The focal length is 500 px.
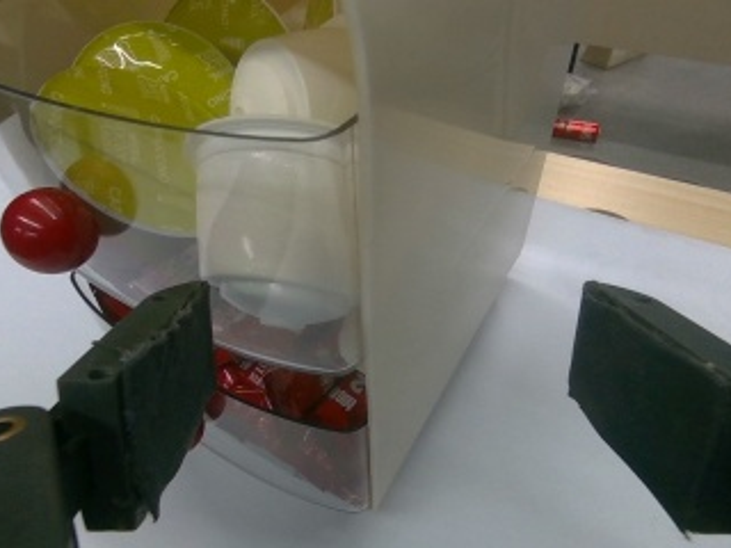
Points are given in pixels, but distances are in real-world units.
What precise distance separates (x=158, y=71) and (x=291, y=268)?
73 millimetres

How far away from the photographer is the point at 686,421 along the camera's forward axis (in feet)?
0.234

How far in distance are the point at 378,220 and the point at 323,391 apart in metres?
0.071

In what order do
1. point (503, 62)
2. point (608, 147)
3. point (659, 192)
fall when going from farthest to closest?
point (608, 147) → point (659, 192) → point (503, 62)

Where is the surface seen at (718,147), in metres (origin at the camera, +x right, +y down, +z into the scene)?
(1.127, -0.406, 1.622)

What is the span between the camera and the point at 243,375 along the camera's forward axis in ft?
0.492

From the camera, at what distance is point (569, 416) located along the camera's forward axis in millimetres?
217

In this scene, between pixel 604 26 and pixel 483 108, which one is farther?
pixel 604 26

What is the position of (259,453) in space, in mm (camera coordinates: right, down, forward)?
(-38, 63, 174)

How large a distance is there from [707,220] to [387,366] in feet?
1.039

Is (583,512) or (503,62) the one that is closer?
(503,62)

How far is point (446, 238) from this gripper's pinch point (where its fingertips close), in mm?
20

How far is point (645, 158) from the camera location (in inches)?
62.49

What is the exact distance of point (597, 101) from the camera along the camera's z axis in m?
1.862

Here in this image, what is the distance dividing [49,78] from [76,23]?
0.059 feet

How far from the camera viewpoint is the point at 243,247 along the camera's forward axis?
0.086 metres

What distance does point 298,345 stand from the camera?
0.109 m

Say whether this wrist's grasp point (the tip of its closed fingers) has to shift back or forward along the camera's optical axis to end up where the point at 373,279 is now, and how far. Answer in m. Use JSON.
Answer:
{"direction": "back", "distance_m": 0.019}

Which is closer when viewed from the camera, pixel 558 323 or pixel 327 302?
pixel 327 302

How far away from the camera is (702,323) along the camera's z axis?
252 millimetres

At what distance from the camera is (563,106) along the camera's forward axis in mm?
1842

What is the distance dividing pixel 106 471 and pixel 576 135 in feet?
6.022

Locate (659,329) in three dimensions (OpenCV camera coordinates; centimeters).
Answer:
(4.5, 0.9, 7.8)

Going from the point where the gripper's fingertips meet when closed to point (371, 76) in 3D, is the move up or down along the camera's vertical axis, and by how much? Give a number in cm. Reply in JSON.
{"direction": "up", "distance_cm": 3.3}

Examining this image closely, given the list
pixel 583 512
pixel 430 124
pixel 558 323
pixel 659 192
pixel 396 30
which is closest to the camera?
pixel 396 30

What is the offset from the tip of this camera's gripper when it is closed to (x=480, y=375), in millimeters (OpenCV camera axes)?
(49, 41, 120)

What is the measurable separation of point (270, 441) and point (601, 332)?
114 mm
